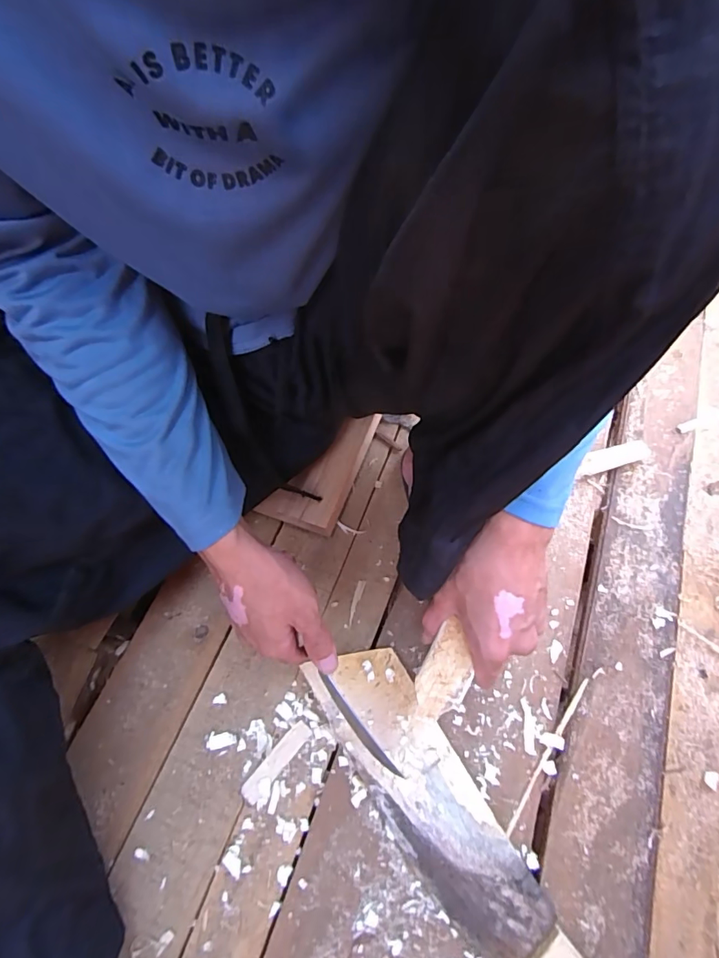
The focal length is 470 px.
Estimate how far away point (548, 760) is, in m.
0.443
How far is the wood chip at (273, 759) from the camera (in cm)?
44.4
